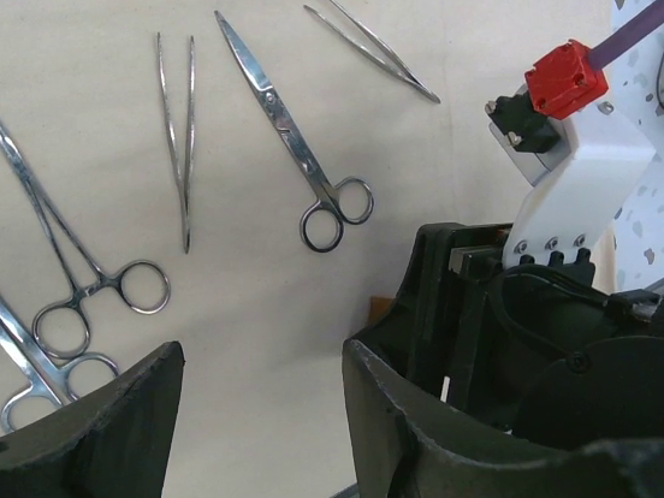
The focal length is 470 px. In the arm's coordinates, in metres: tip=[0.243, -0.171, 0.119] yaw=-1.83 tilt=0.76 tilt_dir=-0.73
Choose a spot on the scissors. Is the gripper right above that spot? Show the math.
Scissors: at (327, 194)
Going straight down, the gripper lands at: (188, 282)
Error right in the picture ≈ 0.081 m
Error up in the picture ≈ 0.045 m
Picture right, in the arm's axes = (cos(yaw), sin(yaw)) = (cos(-1.83), sin(-1.83)) = (-0.256, -0.967)
Picture up, in the arm's axes = (-sin(yaw), cos(yaw)) = (0.967, -0.256)
Move = error right × picture right + error up × picture up = 0.081 × (-0.256, -0.967) + 0.045 × (0.967, -0.256) = (0.023, -0.090) m
Goal = tip + move = (0.243, -0.171) + (0.023, -0.090) = (0.266, -0.261) m
Distance to move = √(0.023² + (-0.090)²) = 0.093 m
Lined up (within 0.02 m)? 0.093 ≥ 0.02, so no
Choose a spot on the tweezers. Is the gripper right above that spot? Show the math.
Tweezers: at (397, 70)
Going straight down, the gripper lands at: (188, 282)
Error right in the picture ≈ 0.124 m
Error up in the picture ≈ 0.117 m
Picture right, in the arm's axes = (cos(yaw), sin(yaw)) = (cos(-1.83), sin(-1.83)) = (-0.256, -0.967)
Picture up, in the arm's axes = (-sin(yaw), cos(yaw)) = (0.967, -0.256)
Move = error right × picture right + error up × picture up = 0.124 × (-0.256, -0.967) + 0.117 × (0.967, -0.256) = (0.081, -0.150) m
Goal = tip + move = (0.243, -0.171) + (0.081, -0.150) = (0.324, -0.321) m
Distance to move = √(0.081² + (-0.150)²) = 0.170 m
Lined up (within 0.02 m)? 0.170 ≥ 0.02, so no
